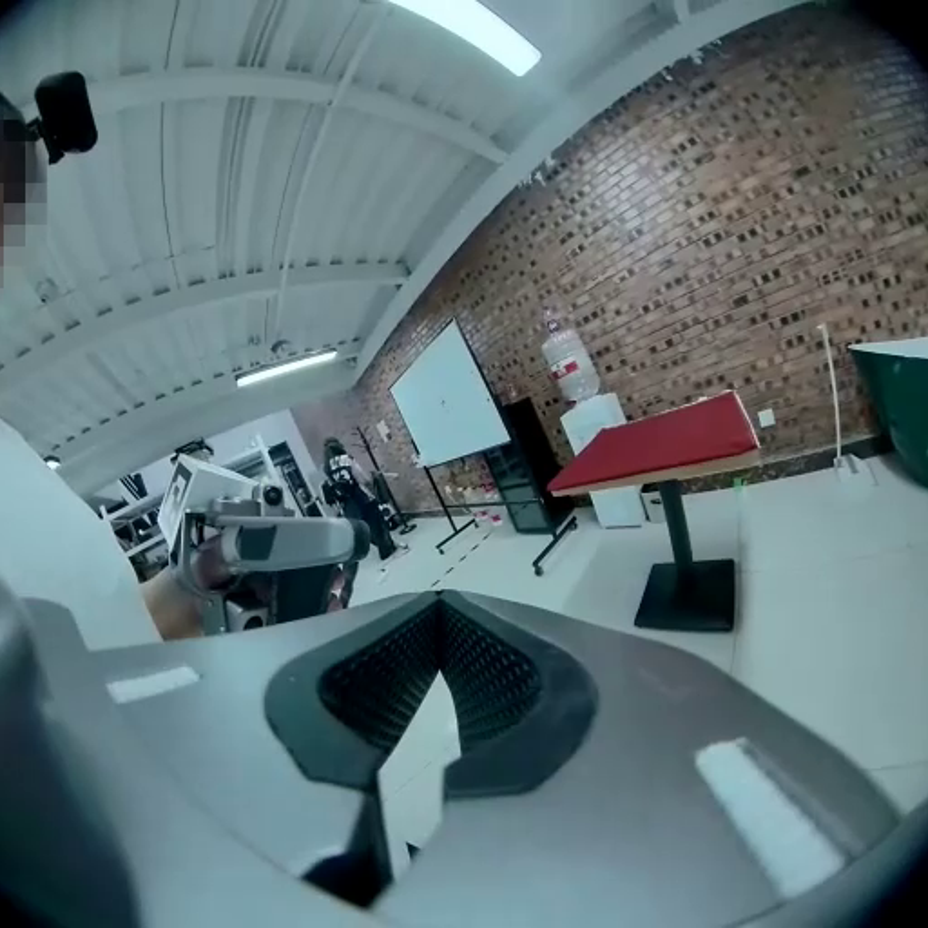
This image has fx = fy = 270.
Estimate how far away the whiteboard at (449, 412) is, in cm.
212.3
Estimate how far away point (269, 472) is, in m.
2.99
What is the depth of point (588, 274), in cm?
146.3
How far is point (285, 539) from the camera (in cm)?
15.3
